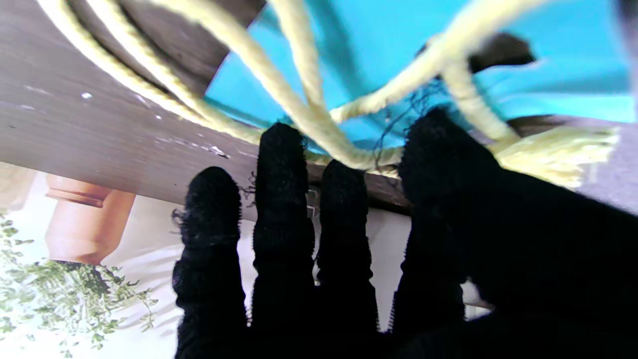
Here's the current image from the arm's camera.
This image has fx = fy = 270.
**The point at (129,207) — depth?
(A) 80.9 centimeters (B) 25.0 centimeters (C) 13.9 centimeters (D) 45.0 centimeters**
(D) 45.0 centimeters

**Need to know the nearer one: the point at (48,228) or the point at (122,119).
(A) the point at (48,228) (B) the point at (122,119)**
(B) the point at (122,119)

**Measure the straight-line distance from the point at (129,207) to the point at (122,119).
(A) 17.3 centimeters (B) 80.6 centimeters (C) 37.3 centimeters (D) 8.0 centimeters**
(C) 37.3 centimeters

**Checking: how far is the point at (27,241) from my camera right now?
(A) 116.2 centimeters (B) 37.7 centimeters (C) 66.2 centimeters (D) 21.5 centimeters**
(B) 37.7 centimeters

